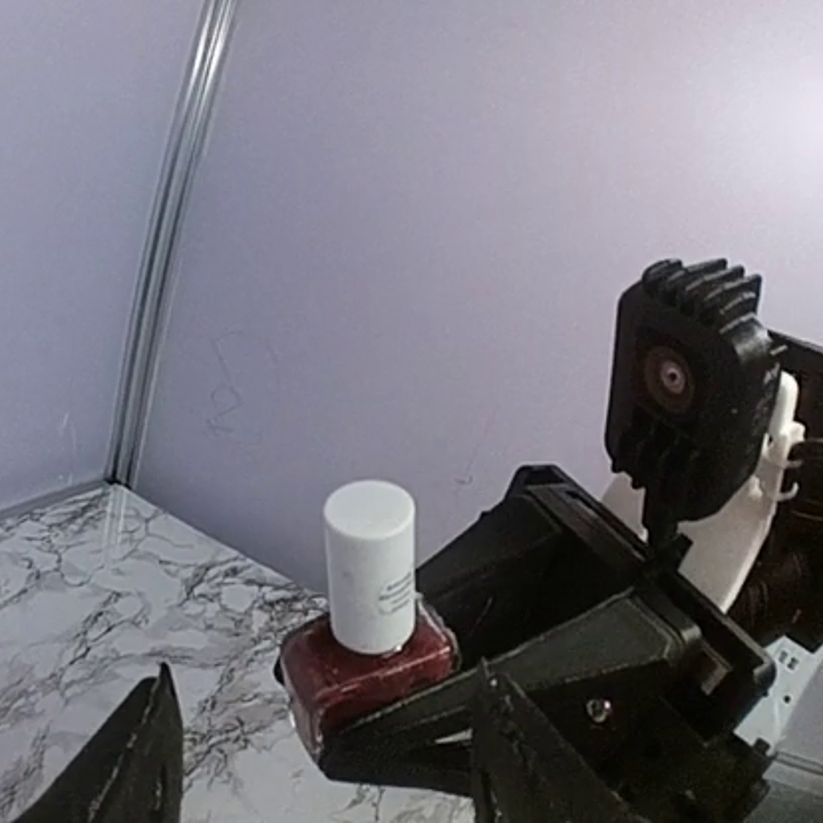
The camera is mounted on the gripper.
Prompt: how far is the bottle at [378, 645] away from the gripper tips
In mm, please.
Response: 29 mm.

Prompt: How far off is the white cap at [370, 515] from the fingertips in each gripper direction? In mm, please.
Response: Right 8 mm, up 16 mm and forward 29 mm.

